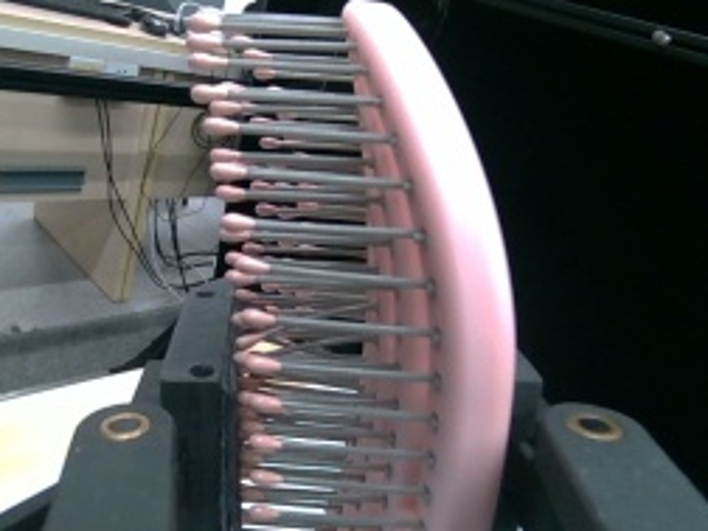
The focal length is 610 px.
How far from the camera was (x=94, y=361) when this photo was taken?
145.6cm

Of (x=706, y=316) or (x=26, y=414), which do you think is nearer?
(x=26, y=414)

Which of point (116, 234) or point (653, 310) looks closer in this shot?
point (653, 310)

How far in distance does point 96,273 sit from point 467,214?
1850mm

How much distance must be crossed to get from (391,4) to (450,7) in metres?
0.131

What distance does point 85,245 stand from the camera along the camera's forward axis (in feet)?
5.787

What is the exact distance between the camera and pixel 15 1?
126.9 cm

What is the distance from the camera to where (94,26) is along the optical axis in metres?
1.331

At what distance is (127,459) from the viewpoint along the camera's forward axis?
6.3 cm

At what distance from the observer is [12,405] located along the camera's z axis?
440 millimetres

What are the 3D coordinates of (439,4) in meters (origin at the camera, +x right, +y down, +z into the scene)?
(0.175, -0.557, 1.371)

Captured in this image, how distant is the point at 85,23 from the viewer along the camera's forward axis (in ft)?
4.336

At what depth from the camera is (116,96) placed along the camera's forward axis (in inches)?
41.25

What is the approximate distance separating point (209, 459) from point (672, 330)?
116.5 centimetres

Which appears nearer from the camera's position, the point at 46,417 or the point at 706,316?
the point at 46,417

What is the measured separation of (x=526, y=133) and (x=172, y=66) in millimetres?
808

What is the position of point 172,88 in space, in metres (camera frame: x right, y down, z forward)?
(-0.347, -0.338, 1.141)
